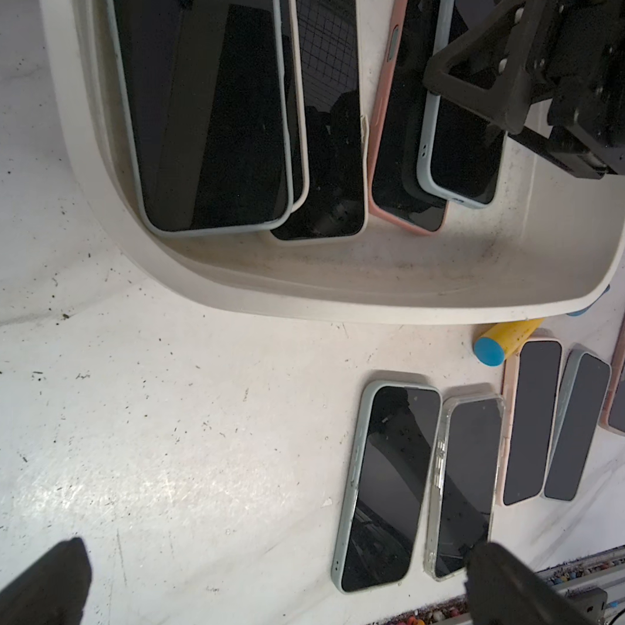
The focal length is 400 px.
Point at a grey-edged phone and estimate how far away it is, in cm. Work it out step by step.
Location: (587, 371)
Endpoints: (553, 498), (592, 354)
Size in pixels = √((592 - 553)² + (498 - 354)²) = 149 px
Physical size ≈ 15.0 cm
Depth = focal length · physical size / size in pixels = 400 · 15.0 / 149 = 40.3 cm
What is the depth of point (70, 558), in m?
0.09
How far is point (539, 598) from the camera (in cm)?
7.6
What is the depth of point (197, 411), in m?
0.23
